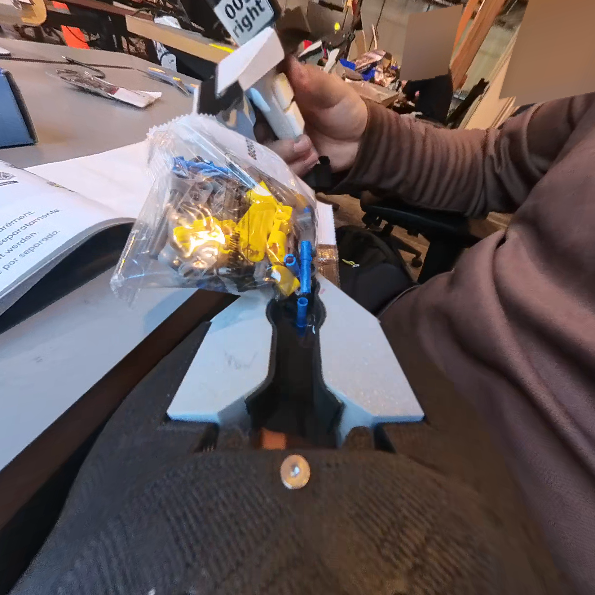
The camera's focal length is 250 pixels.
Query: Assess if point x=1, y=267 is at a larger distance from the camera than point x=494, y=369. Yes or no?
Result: no
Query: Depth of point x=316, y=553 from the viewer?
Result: Estimated at 4.0 cm.
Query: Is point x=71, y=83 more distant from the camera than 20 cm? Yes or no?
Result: yes
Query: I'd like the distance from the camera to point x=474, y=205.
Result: About 34.2 cm from the camera.
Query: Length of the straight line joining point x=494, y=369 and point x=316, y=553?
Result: Roughly 16.3 cm in a straight line.
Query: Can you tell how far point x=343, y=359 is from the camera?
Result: It's roughly 7.9 cm from the lens.
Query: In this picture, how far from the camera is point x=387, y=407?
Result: Estimated at 6.6 cm.
